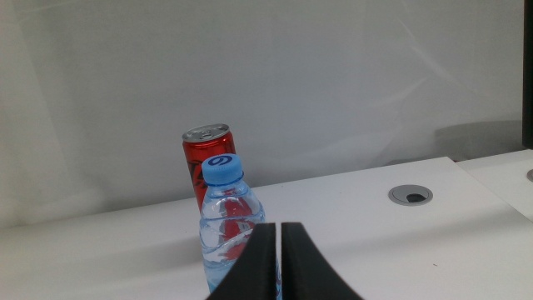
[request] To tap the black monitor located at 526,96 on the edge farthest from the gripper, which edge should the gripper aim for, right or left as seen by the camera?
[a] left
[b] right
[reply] b
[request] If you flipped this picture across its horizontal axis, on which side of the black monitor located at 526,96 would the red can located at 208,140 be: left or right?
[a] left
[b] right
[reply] a
